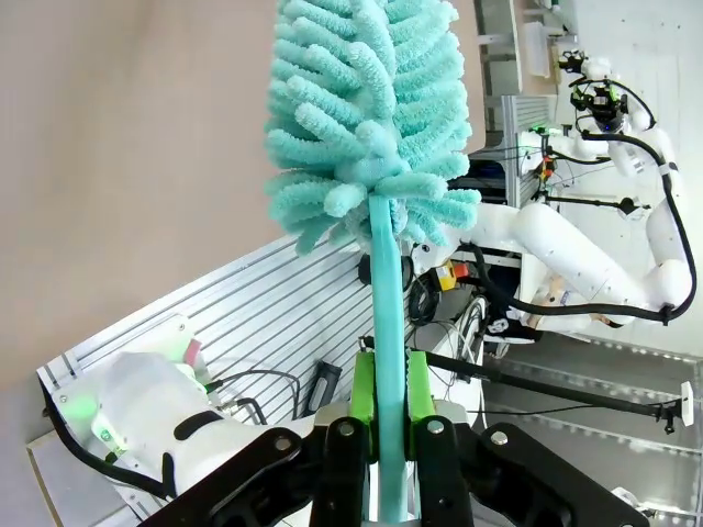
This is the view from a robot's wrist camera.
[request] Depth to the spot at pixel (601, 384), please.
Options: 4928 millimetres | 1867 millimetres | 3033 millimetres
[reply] 3033 millimetres
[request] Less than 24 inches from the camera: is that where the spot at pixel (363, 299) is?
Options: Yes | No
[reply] No
